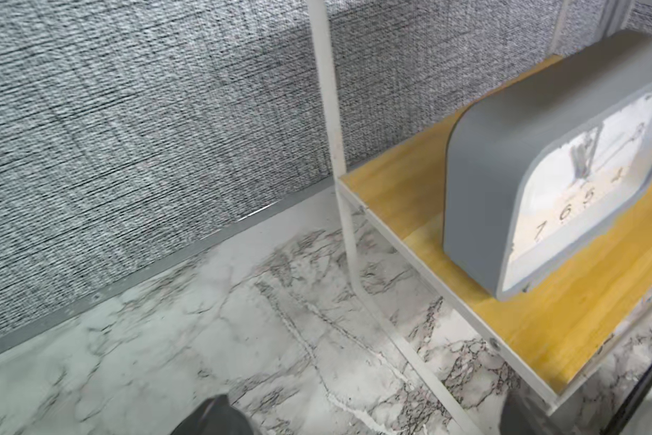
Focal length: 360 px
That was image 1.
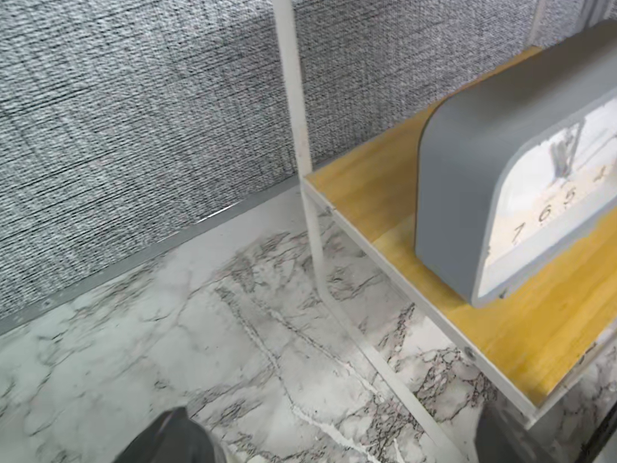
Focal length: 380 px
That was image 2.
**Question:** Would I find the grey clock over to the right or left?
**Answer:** right

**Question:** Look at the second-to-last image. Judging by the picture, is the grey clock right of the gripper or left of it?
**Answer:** right

